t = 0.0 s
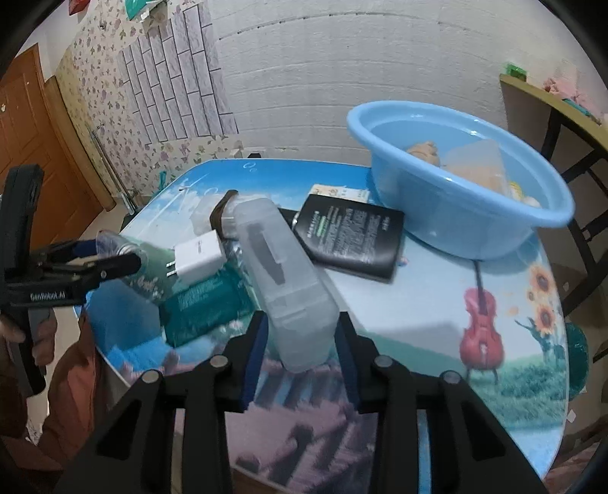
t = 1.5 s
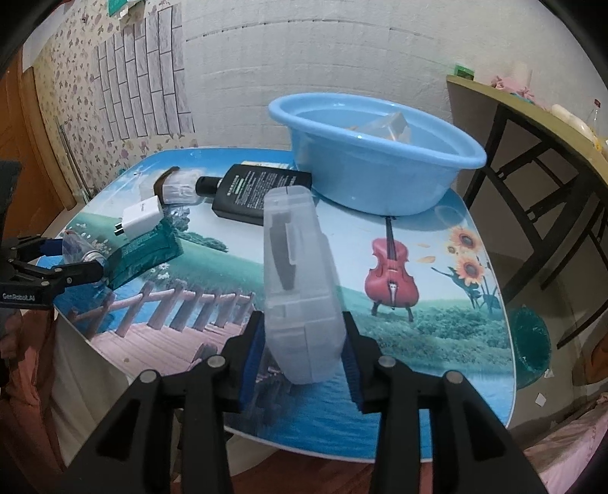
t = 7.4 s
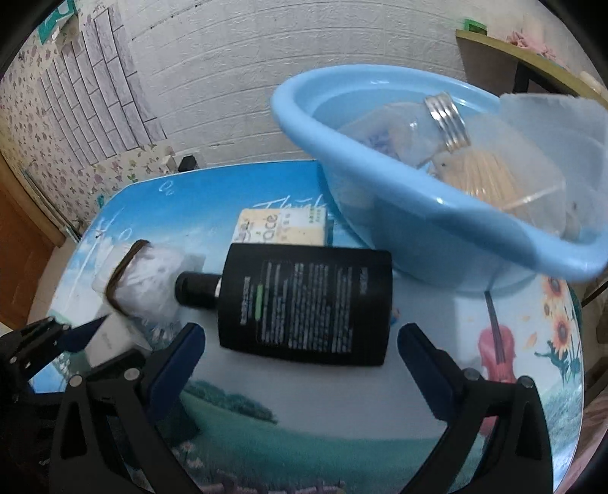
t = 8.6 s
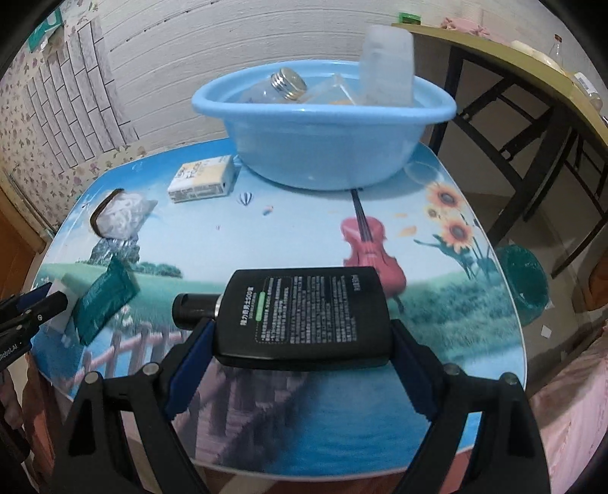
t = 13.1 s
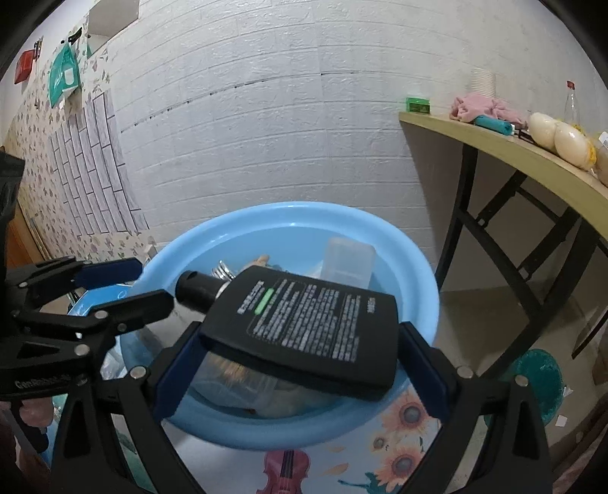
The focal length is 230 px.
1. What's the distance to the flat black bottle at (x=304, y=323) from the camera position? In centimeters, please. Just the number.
10.1
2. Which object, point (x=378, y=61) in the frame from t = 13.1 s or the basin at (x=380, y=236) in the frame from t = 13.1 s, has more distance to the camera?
point (x=378, y=61) in the frame from t = 13.1 s
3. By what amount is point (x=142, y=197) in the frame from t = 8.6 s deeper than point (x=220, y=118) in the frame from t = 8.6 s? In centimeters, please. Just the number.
9.1
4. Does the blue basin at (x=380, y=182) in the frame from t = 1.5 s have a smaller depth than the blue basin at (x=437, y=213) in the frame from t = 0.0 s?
no
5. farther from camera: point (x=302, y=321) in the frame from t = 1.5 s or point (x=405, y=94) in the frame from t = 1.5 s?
point (x=405, y=94) in the frame from t = 1.5 s
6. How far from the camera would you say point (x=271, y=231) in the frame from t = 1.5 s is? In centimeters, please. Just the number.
11.7
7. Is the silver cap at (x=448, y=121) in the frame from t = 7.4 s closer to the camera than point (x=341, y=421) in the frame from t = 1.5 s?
yes
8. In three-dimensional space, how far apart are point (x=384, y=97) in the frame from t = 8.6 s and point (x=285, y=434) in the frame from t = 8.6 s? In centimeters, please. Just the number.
20.8
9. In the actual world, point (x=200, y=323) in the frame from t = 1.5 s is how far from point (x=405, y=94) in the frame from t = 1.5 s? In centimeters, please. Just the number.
77.4
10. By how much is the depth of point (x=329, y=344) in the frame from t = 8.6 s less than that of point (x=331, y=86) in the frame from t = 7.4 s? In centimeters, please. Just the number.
6.3
